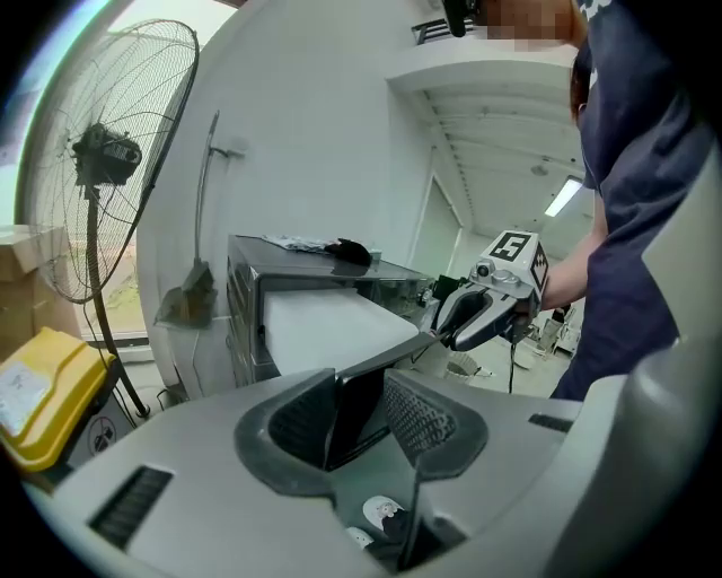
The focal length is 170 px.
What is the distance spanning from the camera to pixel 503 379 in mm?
2015

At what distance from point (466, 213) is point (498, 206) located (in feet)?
3.30

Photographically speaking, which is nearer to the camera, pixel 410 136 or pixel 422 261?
pixel 410 136

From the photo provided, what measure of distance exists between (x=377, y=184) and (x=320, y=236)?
729 mm

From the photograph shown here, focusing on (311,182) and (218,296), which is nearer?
(218,296)

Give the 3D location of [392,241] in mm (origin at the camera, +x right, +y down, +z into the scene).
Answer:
(372, -499, 1848)

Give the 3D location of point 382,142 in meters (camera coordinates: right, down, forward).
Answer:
(0.209, -1.226, 1.204)

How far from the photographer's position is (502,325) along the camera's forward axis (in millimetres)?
180

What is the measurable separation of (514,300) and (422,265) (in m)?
3.04

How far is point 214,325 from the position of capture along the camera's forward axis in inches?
22.42

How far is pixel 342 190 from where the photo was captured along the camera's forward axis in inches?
43.26

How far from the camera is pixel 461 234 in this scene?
485.2cm

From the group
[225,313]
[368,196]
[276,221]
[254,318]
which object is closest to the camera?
[254,318]

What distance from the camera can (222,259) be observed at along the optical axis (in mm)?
687

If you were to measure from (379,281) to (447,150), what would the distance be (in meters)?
2.92

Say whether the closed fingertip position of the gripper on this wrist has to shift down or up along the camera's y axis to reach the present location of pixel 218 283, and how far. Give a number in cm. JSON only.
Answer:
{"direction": "up", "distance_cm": 6.2}

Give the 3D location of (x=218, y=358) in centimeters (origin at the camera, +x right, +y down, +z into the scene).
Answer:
(-62.3, 32.4, 59.8)

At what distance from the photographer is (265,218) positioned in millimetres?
791

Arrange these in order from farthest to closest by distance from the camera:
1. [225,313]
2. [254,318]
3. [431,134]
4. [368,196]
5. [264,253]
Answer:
[431,134] → [368,196] → [225,313] → [264,253] → [254,318]

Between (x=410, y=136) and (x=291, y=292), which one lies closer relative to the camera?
(x=291, y=292)

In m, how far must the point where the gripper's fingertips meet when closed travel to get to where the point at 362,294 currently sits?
0.21

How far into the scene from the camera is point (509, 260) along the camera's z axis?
0.622ft

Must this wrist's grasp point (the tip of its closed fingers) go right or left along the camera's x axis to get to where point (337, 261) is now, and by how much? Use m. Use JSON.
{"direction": "left", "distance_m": 0.059}

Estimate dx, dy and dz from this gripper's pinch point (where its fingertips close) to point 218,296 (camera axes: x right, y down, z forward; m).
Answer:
(-0.662, -0.003, 0.555)

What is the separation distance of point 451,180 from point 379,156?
2261 millimetres

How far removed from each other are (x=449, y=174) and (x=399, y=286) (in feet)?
10.57

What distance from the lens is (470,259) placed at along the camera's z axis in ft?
15.35
